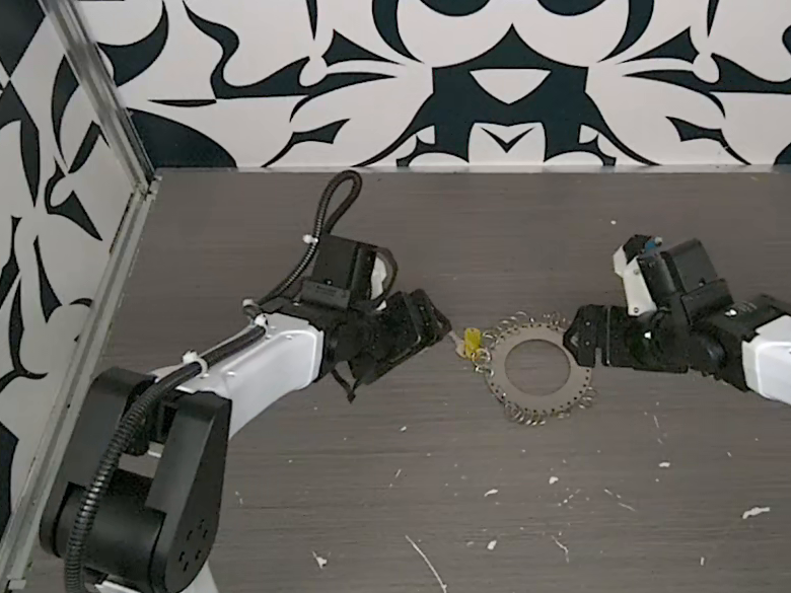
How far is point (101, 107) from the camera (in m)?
1.14
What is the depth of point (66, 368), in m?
1.06
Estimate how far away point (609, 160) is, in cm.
126.7
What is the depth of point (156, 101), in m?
1.17
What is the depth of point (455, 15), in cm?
105.7
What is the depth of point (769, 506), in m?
0.89
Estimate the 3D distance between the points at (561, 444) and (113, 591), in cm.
54.8
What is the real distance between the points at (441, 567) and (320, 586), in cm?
13.4
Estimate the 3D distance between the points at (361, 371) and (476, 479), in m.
0.19
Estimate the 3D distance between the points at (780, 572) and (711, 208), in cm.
59.3
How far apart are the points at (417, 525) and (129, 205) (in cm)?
73.2
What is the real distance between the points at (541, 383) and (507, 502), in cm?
15.9
